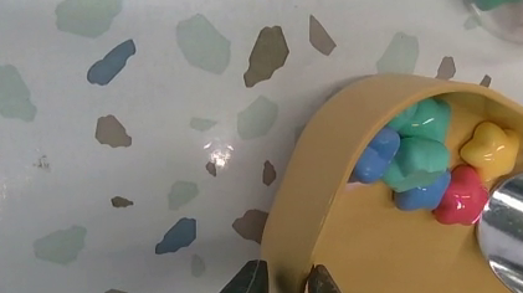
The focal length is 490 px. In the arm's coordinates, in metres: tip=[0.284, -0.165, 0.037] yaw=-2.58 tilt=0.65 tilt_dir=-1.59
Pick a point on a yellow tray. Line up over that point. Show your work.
Yellow tray: at (312, 184)
Going straight down, the gripper lands at: (286, 272)
Gap right in the picture ~ 0.006 m
Gap up in the picture ~ 0.029 m
Picture right, in the arm's axes = (cos(yaw), sin(yaw)) = (cos(-2.58), sin(-2.58)) = (-0.846, -0.533)
Picture up, in the arm's axes = (-sin(yaw), cos(yaw)) = (0.533, -0.846)
Move = gap right * picture right + gap up * picture up = 0.006 * (-0.846, -0.533) + 0.029 * (0.533, -0.846) = (0.010, -0.028) m
New position = tip + move = (0.284, -0.165) + (0.010, -0.028) = (0.294, -0.193) m
Length of the move = sqrt(0.010**2 + (-0.028)**2) = 0.030 m
Already lined up (within 0.02 m)? 0.030 >= 0.02, so no
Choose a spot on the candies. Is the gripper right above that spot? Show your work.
Candies: at (430, 158)
Going straight down, the gripper lands at: (286, 272)
Gap right in the picture ~ 0.047 m
Gap up in the picture ~ 0.033 m
Picture right, in the arm's axes = (cos(yaw), sin(yaw)) = (cos(-2.58), sin(-2.58)) = (-0.846, -0.533)
Picture up, in the arm's axes = (-sin(yaw), cos(yaw)) = (0.533, -0.846)
Move = gap right * picture right + gap up * picture up = 0.047 * (-0.846, -0.533) + 0.033 * (0.533, -0.846) = (-0.022, -0.053) m
New position = tip + move = (0.284, -0.165) + (-0.022, -0.053) = (0.262, -0.218) m
Length of the move = sqrt((-0.022)**2 + (-0.053)**2) = 0.057 m
Lined up (within 0.02 m)? 0.057 >= 0.02, so no
